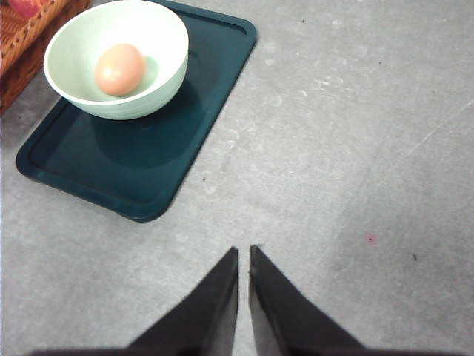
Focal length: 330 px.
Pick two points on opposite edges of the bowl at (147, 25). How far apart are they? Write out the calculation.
Real span ≈ 12.1 cm
Edges: (44, 60), (187, 60)
Span in the image = 187 - 44 = 143 px
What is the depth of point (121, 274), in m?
0.283
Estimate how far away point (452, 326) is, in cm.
25.8
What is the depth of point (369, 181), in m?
0.314
